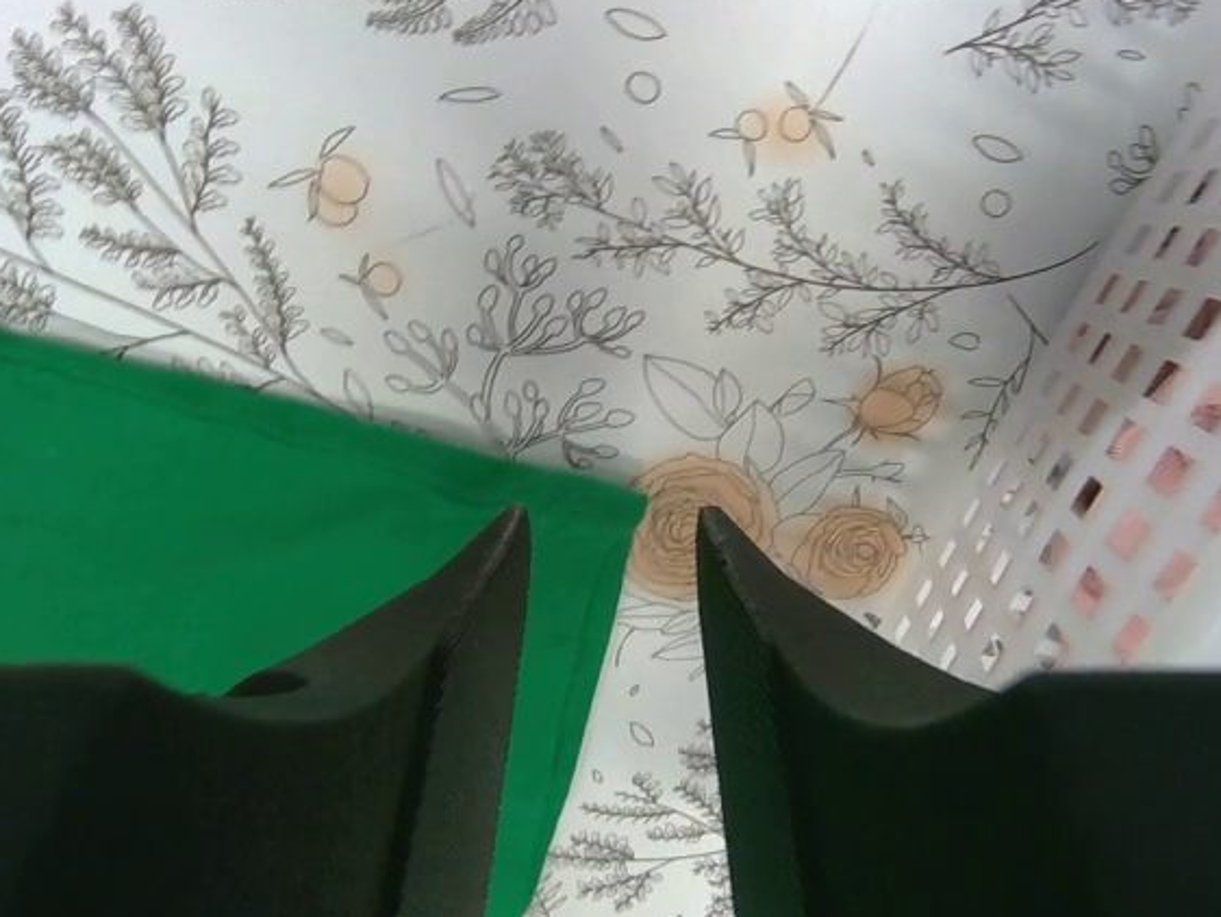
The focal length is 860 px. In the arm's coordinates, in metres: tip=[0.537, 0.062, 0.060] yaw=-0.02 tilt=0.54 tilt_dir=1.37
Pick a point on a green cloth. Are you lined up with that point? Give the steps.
Green cloth: at (170, 524)
Spot straight below the gripper: (591, 435)
Gap right in the picture ≈ -0.094 m
Gap up in the picture ≈ -0.018 m
Picture right, in the arm's axes = (cos(yaw), sin(yaw)) = (cos(-0.02), sin(-0.02)) = (1.000, -0.020)
Picture up, in the arm's axes = (-sin(yaw), cos(yaw)) = (0.020, 1.000)
Move = gap right * picture right + gap up * picture up = -0.094 * (1.000, -0.020) + (-0.018) * (0.020, 1.000) = (-0.094, -0.016) m
New position = tip + move = (0.537, 0.062) + (-0.094, -0.016) = (0.443, 0.046) m
Distance to move = sqrt((-0.094)^2 + (-0.016)^2) = 0.095 m
Lined up (within 0.02 m)? 0.095 >= 0.02, so no
